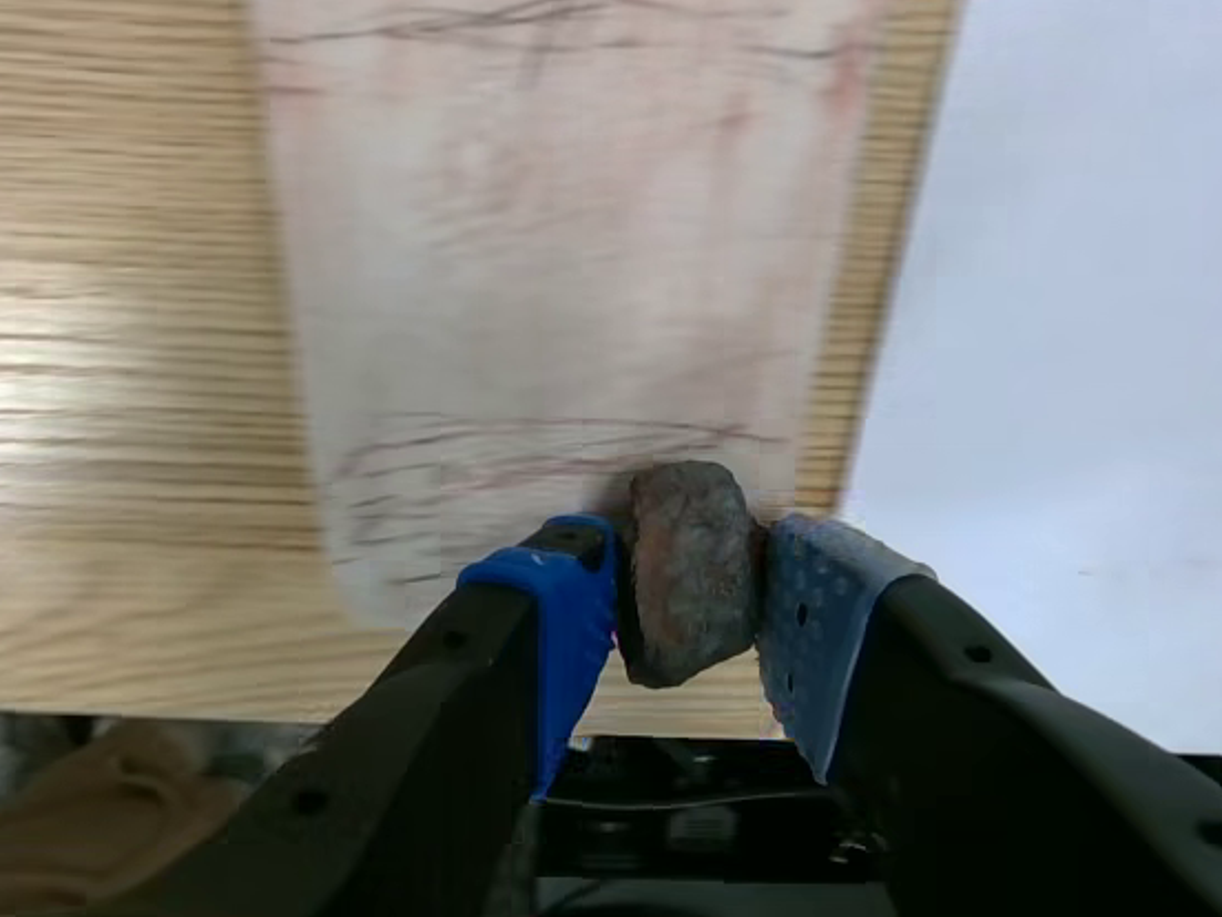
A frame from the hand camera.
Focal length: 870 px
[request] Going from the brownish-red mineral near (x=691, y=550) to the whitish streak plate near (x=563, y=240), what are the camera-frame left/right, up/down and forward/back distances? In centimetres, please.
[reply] left: 1.9, up: 3.8 and back: 3.2
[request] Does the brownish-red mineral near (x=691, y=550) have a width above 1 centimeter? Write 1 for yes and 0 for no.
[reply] 1
